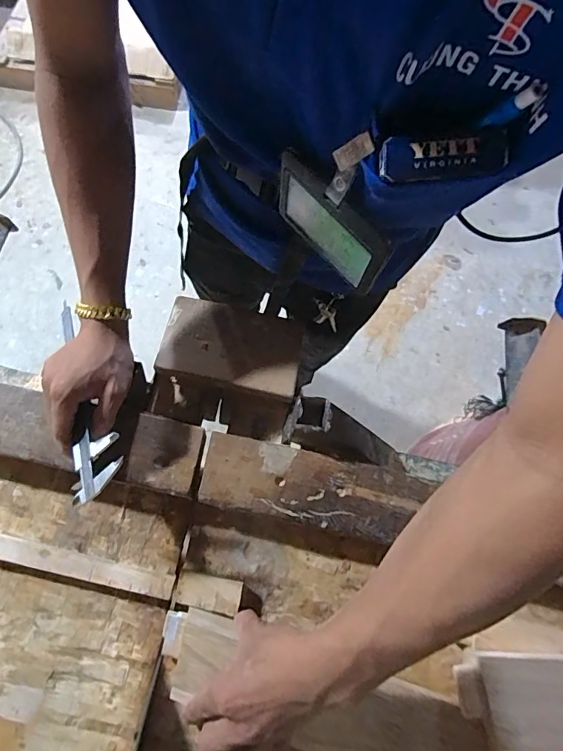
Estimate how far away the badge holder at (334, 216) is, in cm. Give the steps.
Opposite edges: (341, 146), (365, 294)
Physical size: about 10.8 cm
Apparent size = sqrt((365 - 341)^2 + (294 - 146)^2) = 150 px
Focal length: about 440 px
Depth = focal length * physical size / apparent size = 440 * 10.8 / 150 = 31.7 cm
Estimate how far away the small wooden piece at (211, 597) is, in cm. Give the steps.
Opposite edges: (174, 589), (240, 602)
Physical size: about 6.3 cm
Apparent size = sqrt((240 - 174)^2 + (602 - 589)^2) = 67 px
Depth = focal length * physical size / apparent size = 440 * 6.3 / 67 = 41.4 cm
